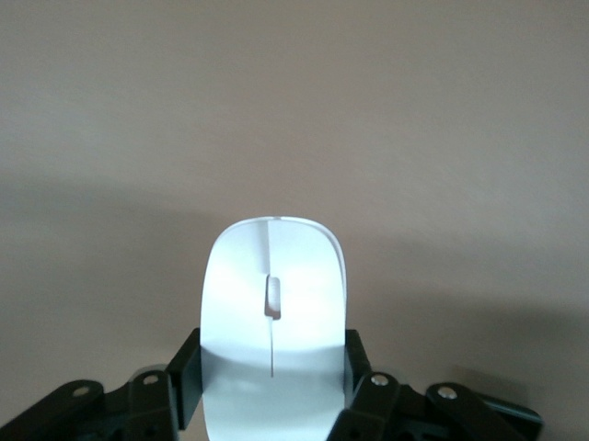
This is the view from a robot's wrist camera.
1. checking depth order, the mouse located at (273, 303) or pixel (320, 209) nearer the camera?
The mouse located at (273, 303).
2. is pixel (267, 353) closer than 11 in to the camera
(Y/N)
Y.
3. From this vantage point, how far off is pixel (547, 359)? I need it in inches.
~11.8 in.
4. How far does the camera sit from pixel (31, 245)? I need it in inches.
~10.9 in.
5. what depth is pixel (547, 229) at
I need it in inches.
~11.4 in.
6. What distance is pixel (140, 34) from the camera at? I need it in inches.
~10.5 in.
